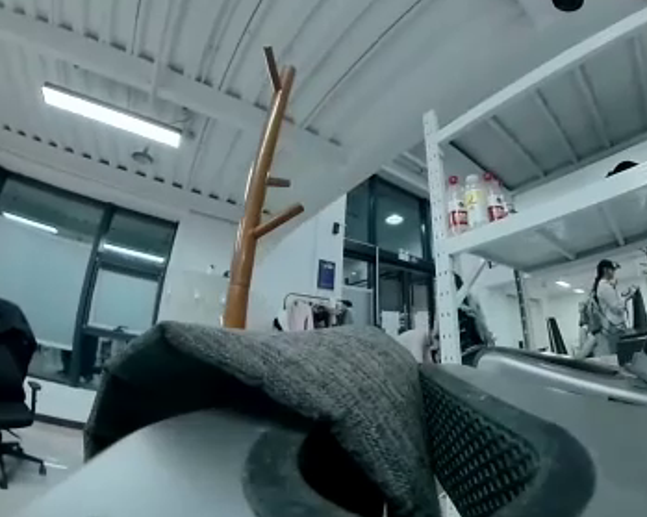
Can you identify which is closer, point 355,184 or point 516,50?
point 516,50

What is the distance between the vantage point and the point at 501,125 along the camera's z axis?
0.784m

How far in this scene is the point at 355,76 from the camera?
5.996 feet

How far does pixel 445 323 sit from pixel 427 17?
1.769 m

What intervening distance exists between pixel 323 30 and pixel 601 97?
1.652 m

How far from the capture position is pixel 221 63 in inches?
71.81

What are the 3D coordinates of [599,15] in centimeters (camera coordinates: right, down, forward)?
(145.5, -140.5, 72.7)

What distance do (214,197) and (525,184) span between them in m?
3.722

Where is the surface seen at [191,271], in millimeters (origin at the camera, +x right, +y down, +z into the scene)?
(-1457, 155, 3167)

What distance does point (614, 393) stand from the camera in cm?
8.2

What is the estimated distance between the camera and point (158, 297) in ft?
11.782

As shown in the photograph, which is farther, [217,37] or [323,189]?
[323,189]

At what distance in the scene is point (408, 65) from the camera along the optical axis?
163.9cm

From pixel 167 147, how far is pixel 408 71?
2537mm

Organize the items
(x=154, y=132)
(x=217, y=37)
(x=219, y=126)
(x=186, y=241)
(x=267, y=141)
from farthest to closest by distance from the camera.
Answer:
(x=186, y=241) → (x=219, y=126) → (x=154, y=132) → (x=217, y=37) → (x=267, y=141)

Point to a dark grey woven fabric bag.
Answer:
[306, 380]

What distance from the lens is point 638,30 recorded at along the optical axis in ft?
0.947

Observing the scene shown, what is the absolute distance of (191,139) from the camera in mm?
2714
